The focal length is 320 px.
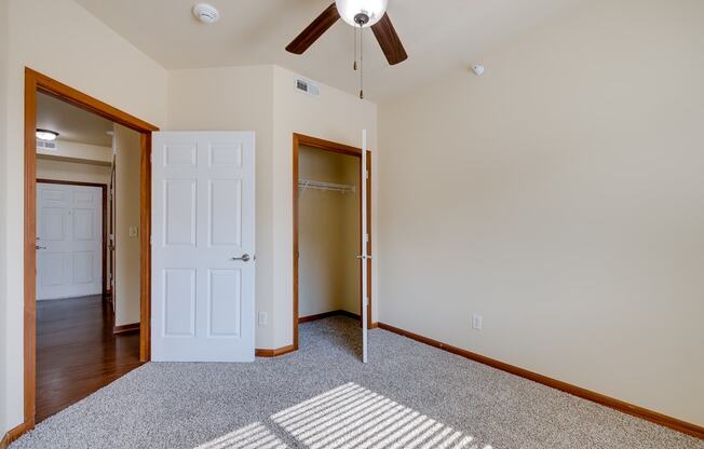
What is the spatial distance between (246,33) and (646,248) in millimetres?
3062

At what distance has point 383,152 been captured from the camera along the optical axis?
3.72 m

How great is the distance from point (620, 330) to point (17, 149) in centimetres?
372

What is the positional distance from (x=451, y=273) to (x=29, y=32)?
3.38m

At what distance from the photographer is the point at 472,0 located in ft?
6.75

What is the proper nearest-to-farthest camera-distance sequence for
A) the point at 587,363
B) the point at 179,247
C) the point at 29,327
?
the point at 29,327
the point at 587,363
the point at 179,247

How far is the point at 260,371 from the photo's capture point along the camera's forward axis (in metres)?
2.58

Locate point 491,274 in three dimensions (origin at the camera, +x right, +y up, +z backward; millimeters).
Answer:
(1182, -424, -2723)

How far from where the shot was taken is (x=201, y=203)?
9.15 feet

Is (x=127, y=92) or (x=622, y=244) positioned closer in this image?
(x=622, y=244)

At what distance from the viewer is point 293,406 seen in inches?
82.3

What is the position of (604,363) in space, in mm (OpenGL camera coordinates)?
(1664, -916, -2127)

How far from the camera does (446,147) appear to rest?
3.07 metres

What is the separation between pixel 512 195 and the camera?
8.48ft

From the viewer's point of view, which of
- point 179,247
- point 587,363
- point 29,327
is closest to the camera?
point 29,327

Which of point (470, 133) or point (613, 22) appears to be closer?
point (613, 22)

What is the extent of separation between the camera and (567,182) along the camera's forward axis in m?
2.28

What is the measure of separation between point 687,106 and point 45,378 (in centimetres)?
465

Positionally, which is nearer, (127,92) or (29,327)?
(29,327)

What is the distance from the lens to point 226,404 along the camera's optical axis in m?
2.11

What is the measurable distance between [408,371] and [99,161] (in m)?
5.61

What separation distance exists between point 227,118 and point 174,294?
1.64 meters

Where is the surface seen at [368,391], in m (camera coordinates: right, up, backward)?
(0.12, -1.19, -2.29)
